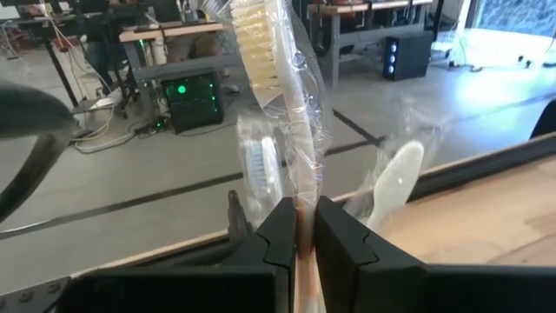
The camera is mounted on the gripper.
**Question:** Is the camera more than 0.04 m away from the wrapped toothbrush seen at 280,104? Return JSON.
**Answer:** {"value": true}

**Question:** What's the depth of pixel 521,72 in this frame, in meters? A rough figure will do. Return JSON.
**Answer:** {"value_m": 3.18}

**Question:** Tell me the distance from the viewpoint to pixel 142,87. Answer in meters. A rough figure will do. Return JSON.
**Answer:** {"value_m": 2.57}

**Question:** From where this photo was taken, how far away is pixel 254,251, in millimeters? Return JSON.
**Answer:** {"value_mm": 64}

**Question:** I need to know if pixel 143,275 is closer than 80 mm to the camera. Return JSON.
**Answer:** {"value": true}

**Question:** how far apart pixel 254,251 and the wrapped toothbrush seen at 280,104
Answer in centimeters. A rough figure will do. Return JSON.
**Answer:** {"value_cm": 4}

